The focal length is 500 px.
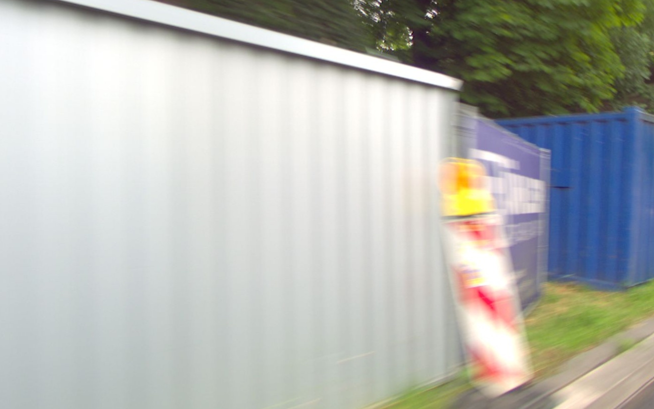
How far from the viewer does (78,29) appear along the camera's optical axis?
1852mm

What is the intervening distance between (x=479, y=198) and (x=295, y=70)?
1807 millimetres

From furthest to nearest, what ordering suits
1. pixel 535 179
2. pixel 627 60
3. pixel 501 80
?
pixel 627 60, pixel 501 80, pixel 535 179

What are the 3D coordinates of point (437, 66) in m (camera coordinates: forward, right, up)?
(3.21, 0.71, 0.86)

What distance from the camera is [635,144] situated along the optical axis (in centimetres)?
657

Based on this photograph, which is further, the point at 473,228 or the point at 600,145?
the point at 600,145

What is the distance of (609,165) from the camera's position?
684 centimetres

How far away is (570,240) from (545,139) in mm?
1438

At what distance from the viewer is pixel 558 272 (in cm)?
734

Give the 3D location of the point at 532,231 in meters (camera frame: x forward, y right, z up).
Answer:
(5.49, 2.22, -0.27)

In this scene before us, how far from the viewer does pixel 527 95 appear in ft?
49.3

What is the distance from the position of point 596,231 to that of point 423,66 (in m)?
5.82

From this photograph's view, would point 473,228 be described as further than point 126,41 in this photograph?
Yes

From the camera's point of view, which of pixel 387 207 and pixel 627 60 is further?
pixel 627 60

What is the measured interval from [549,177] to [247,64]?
619 cm

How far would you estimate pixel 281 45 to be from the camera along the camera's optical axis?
247cm

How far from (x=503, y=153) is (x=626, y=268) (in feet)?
11.8

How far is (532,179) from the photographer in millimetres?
5488

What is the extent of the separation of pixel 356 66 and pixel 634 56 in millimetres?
14595

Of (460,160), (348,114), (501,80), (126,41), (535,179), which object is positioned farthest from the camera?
(501,80)

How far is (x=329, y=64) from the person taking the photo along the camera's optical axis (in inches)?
110

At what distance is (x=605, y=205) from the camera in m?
6.90

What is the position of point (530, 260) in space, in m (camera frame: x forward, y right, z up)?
(5.40, 2.15, -0.56)
